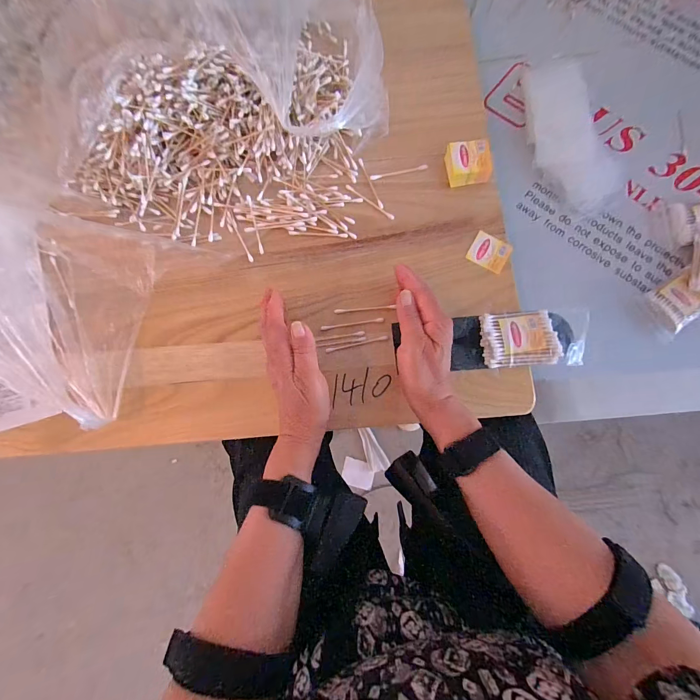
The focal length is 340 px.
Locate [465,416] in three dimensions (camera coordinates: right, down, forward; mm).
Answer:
(101, 58, 301)

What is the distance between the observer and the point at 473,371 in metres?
0.38

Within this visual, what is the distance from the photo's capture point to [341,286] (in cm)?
40.6

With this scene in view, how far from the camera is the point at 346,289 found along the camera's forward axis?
40.4cm

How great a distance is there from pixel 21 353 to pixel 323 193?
13.76 inches

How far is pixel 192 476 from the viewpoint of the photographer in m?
0.89

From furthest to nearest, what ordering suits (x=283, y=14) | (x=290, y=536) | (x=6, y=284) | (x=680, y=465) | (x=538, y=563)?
1. (x=680, y=465)
2. (x=283, y=14)
3. (x=6, y=284)
4. (x=290, y=536)
5. (x=538, y=563)

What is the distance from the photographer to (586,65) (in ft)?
1.55

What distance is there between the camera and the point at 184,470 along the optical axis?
88.6cm

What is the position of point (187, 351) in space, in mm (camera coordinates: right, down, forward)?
(-189, 1, 401)

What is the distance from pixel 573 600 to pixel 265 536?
21.9 cm

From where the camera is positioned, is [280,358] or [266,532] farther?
[280,358]

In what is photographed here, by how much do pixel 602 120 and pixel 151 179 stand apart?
601mm

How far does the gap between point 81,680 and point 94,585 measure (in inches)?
8.00

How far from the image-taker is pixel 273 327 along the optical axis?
333mm

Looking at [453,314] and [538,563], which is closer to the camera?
[538,563]

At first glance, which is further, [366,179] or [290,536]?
[366,179]

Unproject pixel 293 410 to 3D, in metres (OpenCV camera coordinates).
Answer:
(-0.050, 0.054, 0.307)

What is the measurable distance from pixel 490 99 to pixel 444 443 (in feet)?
1.62

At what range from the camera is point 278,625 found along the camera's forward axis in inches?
9.95

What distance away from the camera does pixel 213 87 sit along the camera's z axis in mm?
385

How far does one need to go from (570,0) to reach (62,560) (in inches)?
60.88

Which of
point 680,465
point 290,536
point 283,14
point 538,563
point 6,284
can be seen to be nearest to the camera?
point 538,563
